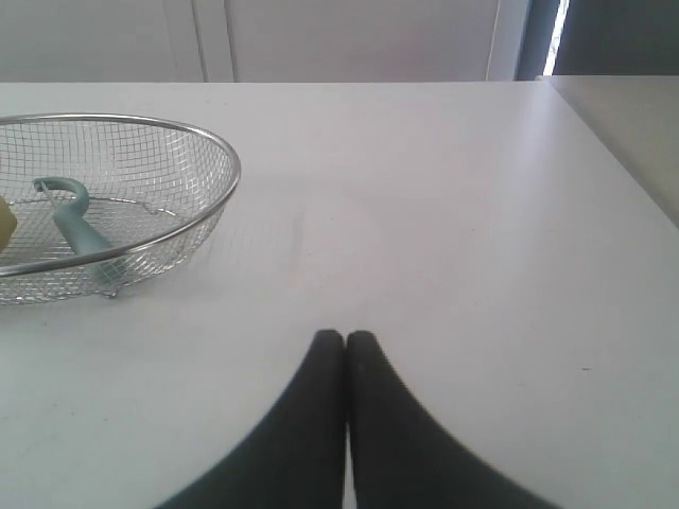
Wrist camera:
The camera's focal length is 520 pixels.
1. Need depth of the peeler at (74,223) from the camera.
39.9 centimeters
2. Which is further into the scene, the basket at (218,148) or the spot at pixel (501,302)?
the basket at (218,148)
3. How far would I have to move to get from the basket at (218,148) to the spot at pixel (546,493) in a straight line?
32.2 centimeters
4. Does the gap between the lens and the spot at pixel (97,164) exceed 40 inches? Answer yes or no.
no
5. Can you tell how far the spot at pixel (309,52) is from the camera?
93.5 centimeters
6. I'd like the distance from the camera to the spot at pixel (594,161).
54.0 centimeters
